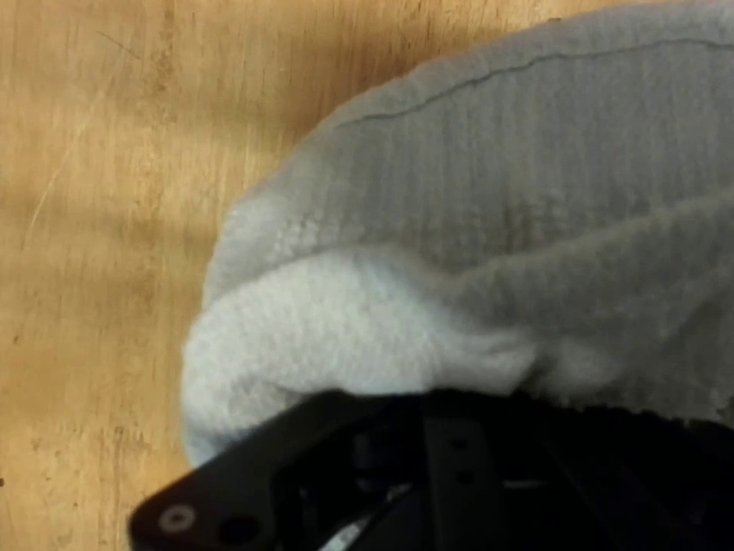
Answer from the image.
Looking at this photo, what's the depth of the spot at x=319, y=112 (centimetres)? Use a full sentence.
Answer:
Relative to the camera, the spot at x=319, y=112 sits at a depth of 23.5cm.
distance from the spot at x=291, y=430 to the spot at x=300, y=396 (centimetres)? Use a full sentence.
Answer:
The distance from the spot at x=291, y=430 to the spot at x=300, y=396 is 1.2cm.
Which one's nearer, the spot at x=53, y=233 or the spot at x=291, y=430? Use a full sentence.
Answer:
Of the spot at x=53, y=233 and the spot at x=291, y=430, the one in front from the camera's view is the spot at x=291, y=430.
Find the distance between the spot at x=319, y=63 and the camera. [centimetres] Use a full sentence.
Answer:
The distance between the lens and the spot at x=319, y=63 is 23.0cm.
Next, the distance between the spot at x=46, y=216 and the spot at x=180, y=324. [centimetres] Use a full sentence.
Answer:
Between the spot at x=46, y=216 and the spot at x=180, y=324, the distance is 7.4cm.
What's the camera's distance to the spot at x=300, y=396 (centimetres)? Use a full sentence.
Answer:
The spot at x=300, y=396 is at a depth of 11.7cm.
